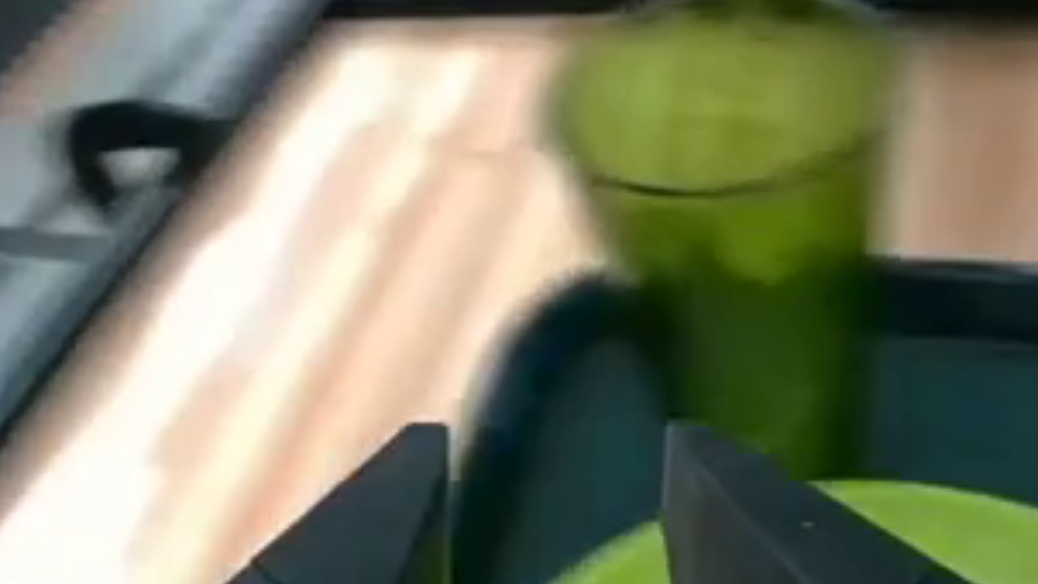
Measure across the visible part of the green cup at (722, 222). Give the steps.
Physical span: about 7.0 cm
Edges: (593, 210), (870, 237)
Apparent span = sqrt((870 - 593)^2 + (237 - 210)^2) = 278 px
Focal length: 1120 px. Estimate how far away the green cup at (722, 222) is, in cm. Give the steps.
Distance = focal length * physical span / apparent span = 1120 * 7.0 / 278 = 28.2 cm
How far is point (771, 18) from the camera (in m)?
0.298
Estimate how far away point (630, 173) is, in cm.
30.7
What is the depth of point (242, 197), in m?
0.576
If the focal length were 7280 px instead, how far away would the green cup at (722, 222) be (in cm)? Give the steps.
Distance = focal length * physical span / apparent span = 7280 * 7.0 / 278 = 183.3 cm
